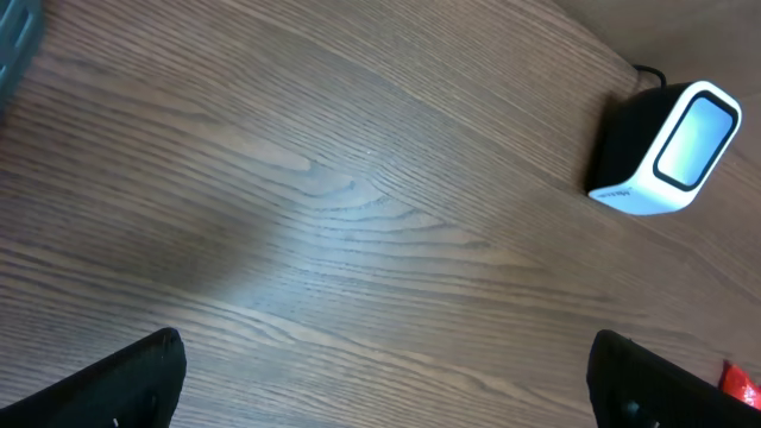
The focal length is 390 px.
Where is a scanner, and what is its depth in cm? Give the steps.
Pixel: (666, 150)
Endpoints: (617, 208), (696, 81)
Apparent size = sqrt((696 - 617)^2 + (208 - 81)^2) = 150 px
Actual size ≈ 13.6 cm
Depth = focal length * actual size / apparent size = 390 * 13.6 / 150 = 35.4 cm
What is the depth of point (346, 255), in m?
0.317
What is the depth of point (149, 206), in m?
0.263
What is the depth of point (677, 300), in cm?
48.3
